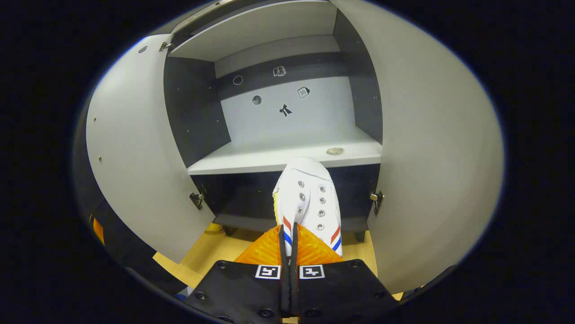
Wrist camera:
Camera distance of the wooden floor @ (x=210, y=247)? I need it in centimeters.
38.7 centimeters
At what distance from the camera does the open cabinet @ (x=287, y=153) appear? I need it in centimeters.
30.6 centimeters
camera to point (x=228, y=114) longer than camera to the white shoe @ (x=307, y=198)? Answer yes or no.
yes
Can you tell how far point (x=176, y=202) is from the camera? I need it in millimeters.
273 millimeters
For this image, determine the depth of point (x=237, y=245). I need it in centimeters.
40.4 centimeters
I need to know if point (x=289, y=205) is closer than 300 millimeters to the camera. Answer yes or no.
yes
